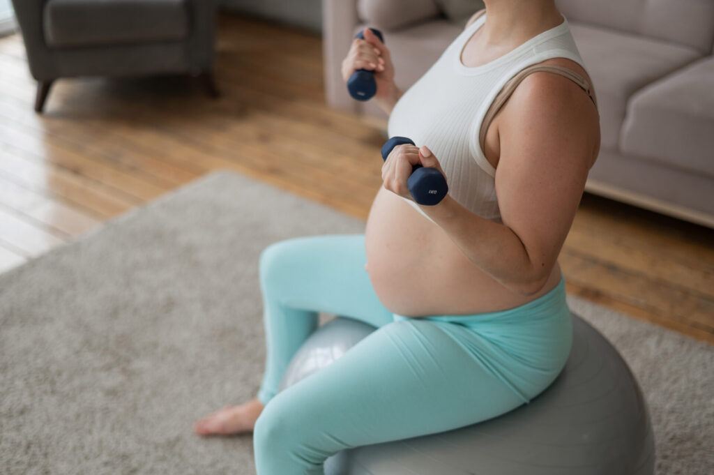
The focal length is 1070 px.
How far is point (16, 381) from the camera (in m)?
2.597
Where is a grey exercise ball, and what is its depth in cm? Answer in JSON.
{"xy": [516, 436], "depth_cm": 188.0}
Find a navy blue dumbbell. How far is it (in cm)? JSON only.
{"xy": [363, 77], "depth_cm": 199.9}
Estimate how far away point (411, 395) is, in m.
1.828
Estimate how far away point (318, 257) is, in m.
2.167
